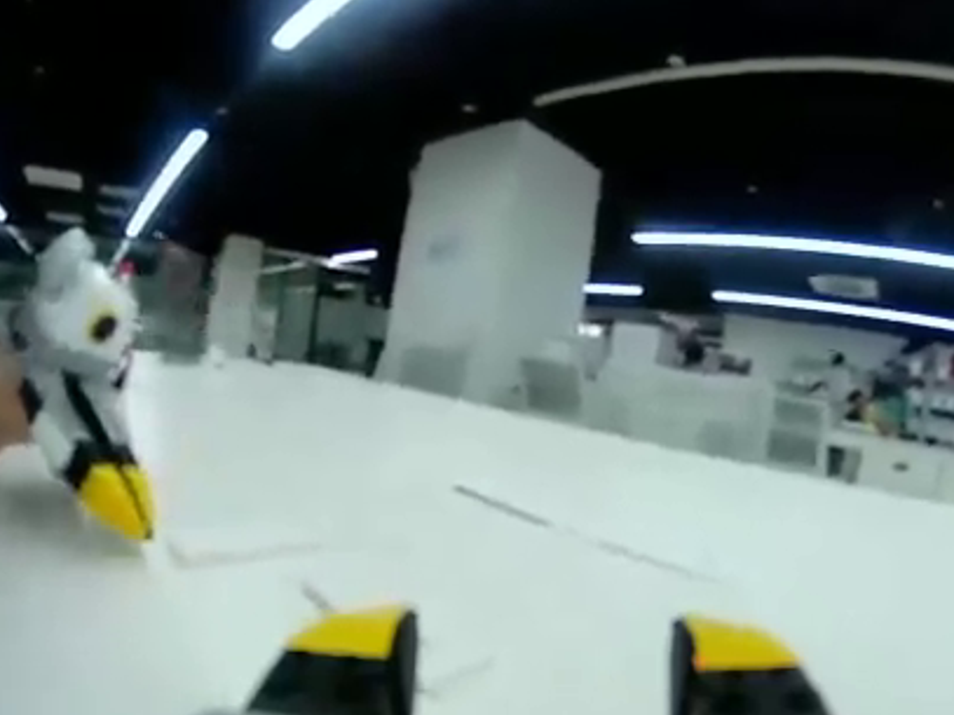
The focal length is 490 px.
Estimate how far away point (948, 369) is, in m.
3.398
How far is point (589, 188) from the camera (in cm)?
363.9
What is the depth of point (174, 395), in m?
0.645
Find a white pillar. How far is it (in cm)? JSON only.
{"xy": [495, 256], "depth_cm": 304.9}
